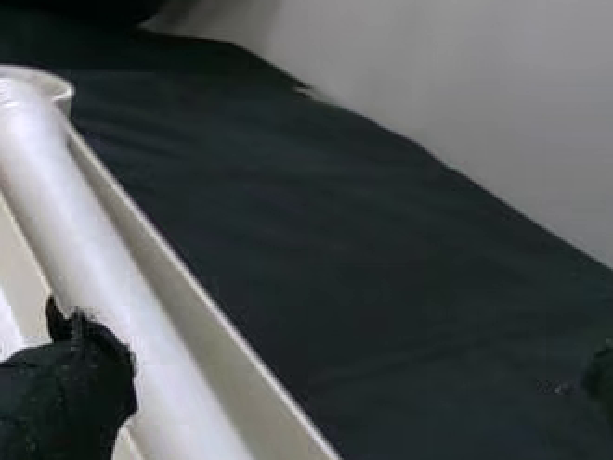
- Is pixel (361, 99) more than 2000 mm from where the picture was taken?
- nope
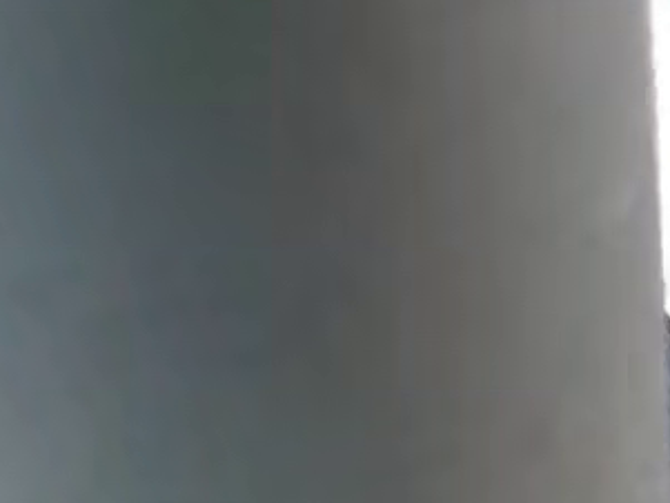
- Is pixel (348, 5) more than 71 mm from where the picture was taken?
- nope
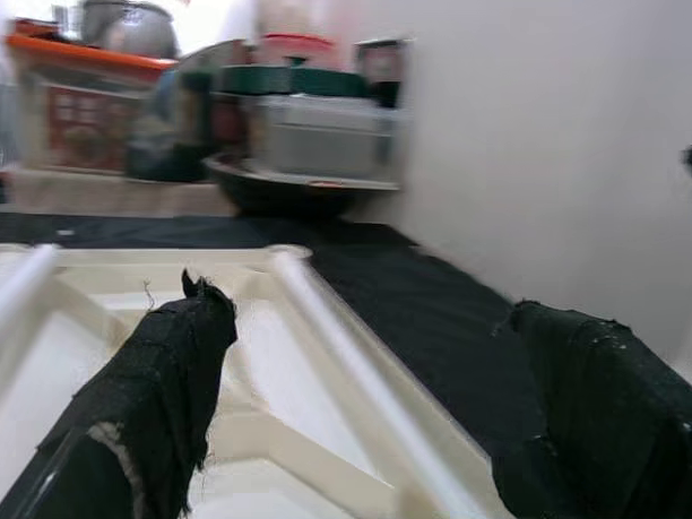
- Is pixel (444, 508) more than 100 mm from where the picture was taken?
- yep
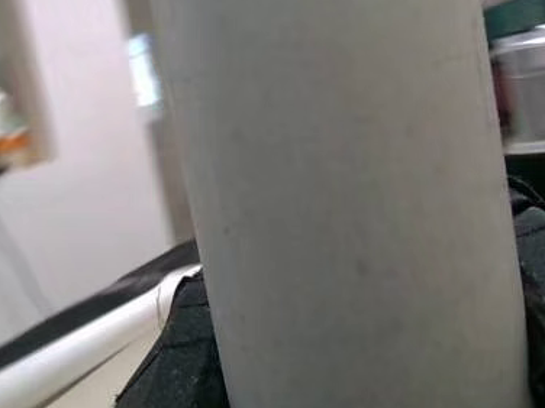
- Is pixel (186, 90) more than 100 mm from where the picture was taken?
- nope
